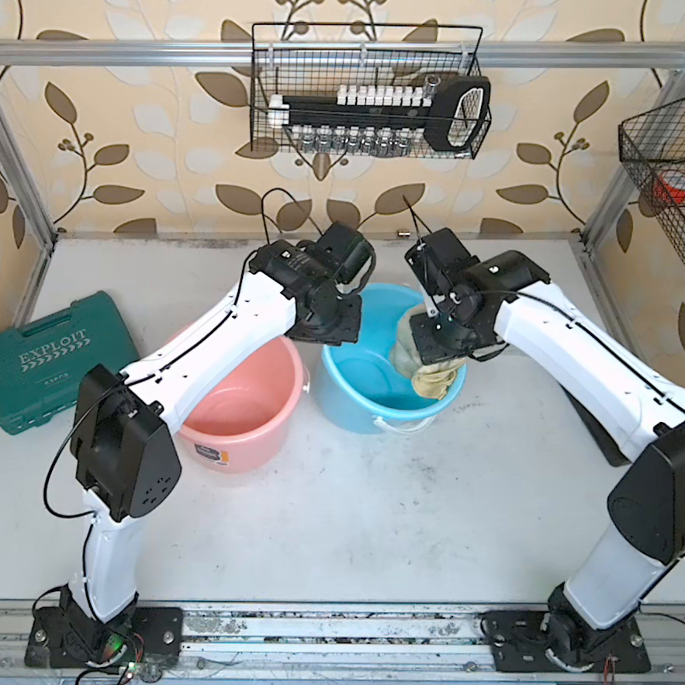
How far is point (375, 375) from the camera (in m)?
0.999
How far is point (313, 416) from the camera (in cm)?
96.3
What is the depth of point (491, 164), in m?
1.124
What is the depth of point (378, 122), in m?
0.875
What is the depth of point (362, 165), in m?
1.129
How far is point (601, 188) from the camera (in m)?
1.169
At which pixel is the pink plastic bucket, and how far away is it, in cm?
(242, 427), 76.2 cm
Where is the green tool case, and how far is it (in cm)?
(32, 372), 96.1 cm
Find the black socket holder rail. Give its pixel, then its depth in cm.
(454, 110), 85.0 cm
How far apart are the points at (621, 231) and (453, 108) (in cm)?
58.3
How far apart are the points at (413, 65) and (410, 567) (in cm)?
77.3
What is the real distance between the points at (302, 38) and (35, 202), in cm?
64.1
